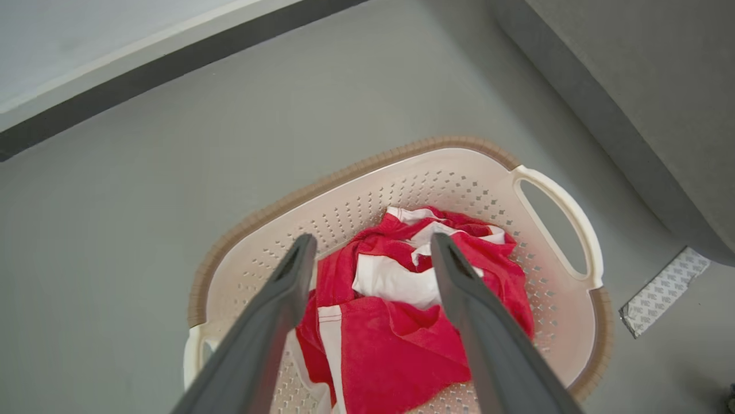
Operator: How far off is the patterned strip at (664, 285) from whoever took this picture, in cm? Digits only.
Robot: 37.7
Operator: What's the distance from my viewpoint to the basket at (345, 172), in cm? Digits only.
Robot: 24.3
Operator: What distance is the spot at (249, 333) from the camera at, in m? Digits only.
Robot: 0.066
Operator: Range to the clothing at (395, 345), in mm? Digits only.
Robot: 271
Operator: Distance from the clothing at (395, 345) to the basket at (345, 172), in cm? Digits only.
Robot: 17.1
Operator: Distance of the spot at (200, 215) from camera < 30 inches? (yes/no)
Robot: yes
